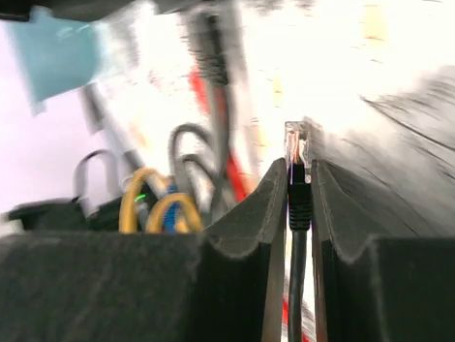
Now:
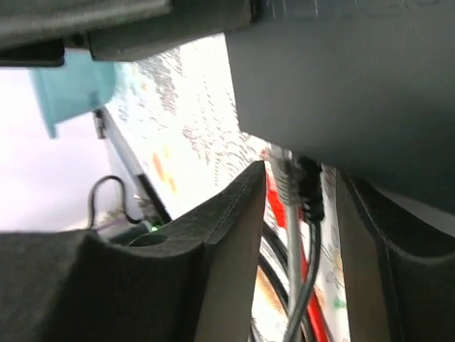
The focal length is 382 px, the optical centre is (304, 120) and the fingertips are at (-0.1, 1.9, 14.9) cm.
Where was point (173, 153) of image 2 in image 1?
[145, 107]
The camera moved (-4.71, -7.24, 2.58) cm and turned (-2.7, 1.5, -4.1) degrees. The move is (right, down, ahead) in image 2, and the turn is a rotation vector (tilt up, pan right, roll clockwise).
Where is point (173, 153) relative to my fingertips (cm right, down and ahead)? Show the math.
Match in image 1: (145, 107)
Lens distortion: small
With the camera's turn undone = (145, 107) rotated by (2.7, -1.5, 4.1) degrees = (135, 77)
Parallax in y = 77 - 153 = -76 px
Pixels from centre = 77 - 120 = -43 px
Depth = (focal length * move down - pixels from centre * move ahead) / parallax = (382 * (-7.24) - (-43) * 2.58) / (-76) = (-2765.68 - (-110.94)) / (-76) = -2654.74 / (-76) = 34.9 cm
Right of the camera = (x - centre x) * depth / focal length = (173 - 304) * 34.9 / 382 = -12.0 cm
Down from the camera = (y - centre y) * depth / focal length = (153 - 120) * 34.9 / 382 = 3.0 cm
From the fingertips = (right, down, depth) - fingertips = (-12.0, 3.0, 34.9) - (-0.1, 1.9, 14.9) = (-11.9, 1.1, 20.0) cm
Between the fingers? no
